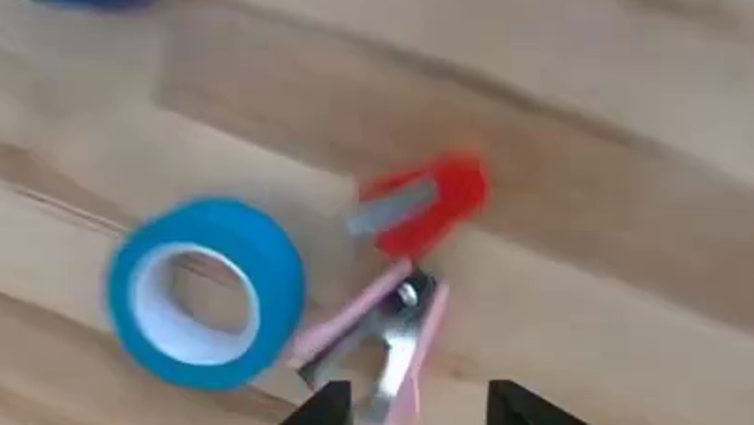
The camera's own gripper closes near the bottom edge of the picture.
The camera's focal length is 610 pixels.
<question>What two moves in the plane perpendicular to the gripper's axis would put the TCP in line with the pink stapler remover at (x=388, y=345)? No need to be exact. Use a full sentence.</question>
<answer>To line the gripper up with the pink stapler remover at (x=388, y=345) in its own frame, it should move 5 mm to the left and 32 mm down.</answer>
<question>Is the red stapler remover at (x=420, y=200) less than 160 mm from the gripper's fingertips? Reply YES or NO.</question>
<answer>YES</answer>
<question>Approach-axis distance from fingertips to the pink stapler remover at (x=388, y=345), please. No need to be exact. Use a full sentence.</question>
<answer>Measured along the approach axis, the fingertips are short of the pink stapler remover at (x=388, y=345) by 96 mm.</answer>
